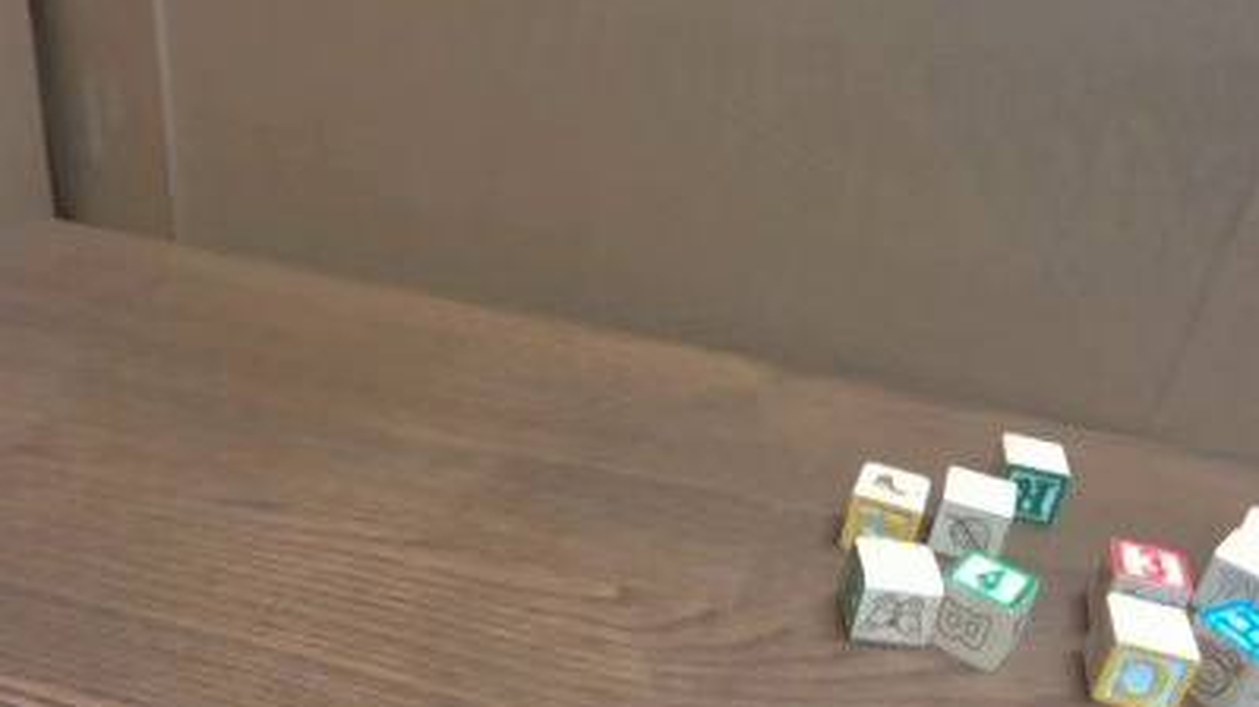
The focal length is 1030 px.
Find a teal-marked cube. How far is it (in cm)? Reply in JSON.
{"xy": [1033, 459], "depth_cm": 48.8}
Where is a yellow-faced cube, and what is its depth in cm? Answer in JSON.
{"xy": [1140, 654], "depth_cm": 37.2}
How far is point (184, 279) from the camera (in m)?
0.631
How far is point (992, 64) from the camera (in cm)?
54.1
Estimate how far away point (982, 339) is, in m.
0.608
